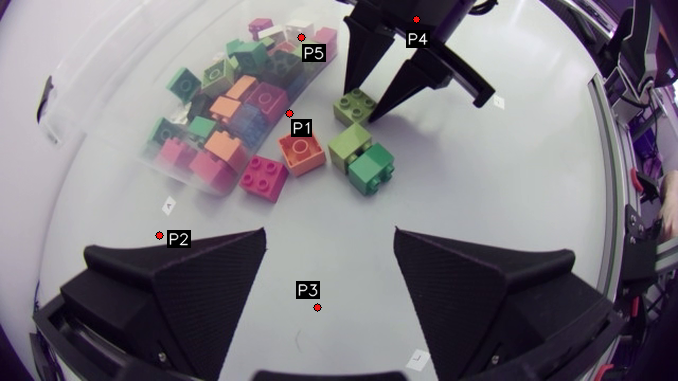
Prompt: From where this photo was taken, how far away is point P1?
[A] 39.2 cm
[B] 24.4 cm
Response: [B]

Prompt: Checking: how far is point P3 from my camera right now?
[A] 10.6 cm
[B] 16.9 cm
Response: [B]

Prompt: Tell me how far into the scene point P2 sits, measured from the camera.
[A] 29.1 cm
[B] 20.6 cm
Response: [B]

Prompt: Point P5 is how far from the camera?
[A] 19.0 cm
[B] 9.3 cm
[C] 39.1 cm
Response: [A]

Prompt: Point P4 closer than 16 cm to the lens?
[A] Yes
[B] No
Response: [A]

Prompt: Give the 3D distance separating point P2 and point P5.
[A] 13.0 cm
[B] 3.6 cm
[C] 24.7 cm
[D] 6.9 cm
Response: [C]

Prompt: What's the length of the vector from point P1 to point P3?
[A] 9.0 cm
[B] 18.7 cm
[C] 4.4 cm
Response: [B]

